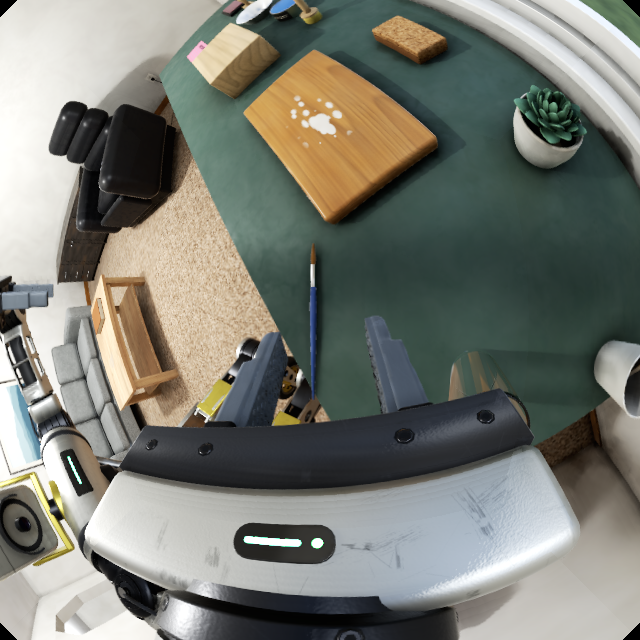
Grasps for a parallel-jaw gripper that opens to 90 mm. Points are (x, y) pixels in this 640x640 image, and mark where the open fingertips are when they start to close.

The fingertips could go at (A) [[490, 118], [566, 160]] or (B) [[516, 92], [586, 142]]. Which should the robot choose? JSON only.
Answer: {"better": "B", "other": "slips"}

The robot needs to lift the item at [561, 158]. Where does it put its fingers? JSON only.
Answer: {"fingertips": [[515, 92], [585, 142]]}

